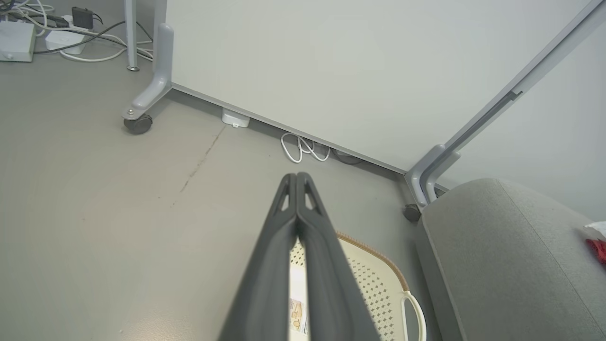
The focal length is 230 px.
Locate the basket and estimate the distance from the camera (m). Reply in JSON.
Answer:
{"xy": [378, 279], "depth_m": 0.486}

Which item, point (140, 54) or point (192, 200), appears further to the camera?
point (140, 54)

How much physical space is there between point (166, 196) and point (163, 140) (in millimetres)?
195

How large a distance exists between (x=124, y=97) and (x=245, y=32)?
43.5 centimetres

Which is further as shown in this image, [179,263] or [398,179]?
[398,179]

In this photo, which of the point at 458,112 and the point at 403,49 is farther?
the point at 458,112

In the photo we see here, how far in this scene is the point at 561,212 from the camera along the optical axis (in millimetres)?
501

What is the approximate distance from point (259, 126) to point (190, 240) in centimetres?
49.0

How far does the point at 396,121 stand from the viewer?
77.3 centimetres

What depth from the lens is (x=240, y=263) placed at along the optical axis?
1.657 feet

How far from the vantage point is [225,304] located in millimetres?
435

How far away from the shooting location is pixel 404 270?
2.211 ft

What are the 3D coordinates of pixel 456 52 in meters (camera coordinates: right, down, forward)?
(0.422, -0.305, 0.620)

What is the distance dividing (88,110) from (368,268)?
83.6cm

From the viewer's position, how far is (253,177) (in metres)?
0.69

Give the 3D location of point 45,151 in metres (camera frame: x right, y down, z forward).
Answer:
(-0.587, -0.026, 0.495)

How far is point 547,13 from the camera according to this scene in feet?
1.77

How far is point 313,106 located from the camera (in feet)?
2.46
